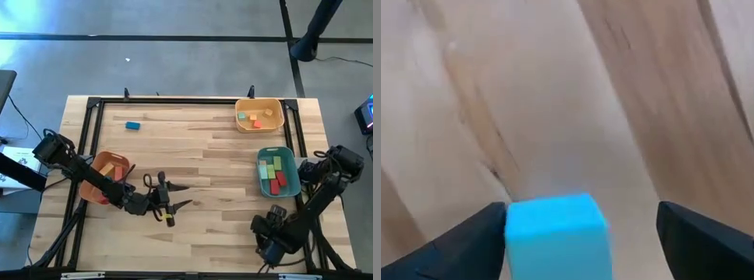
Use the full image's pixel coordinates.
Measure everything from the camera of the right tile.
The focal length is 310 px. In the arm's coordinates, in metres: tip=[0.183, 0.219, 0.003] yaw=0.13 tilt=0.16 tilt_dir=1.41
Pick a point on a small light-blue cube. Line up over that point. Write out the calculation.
Small light-blue cube: at (559, 252)
Where the gripper would land: (586, 214)
Offset right in the picture: about -0.011 m
Offset up in the picture: about -0.004 m
Picture right, in the arm's axes = (cos(yaw), sin(yaw)) = (cos(0.13), sin(0.13)) = (0.992, 0.130)
Picture up, in the arm's axes = (-sin(yaw), cos(yaw)) = (-0.130, 0.992)
Move = offset right * picture right + offset up * picture up = -0.011 * (0.992, 0.130) + (-0.004) * (-0.130, 0.992) = (-0.010, -0.005) m
Goal = tip + move = (0.183, 0.219) + (-0.010, -0.005) = (0.173, 0.214) m
Distance to move = sqrt((-0.010)^2 + (-0.005)^2) = 0.011 m
Already lined up (within 0.02 m)? 0.011 < 0.02, so yes
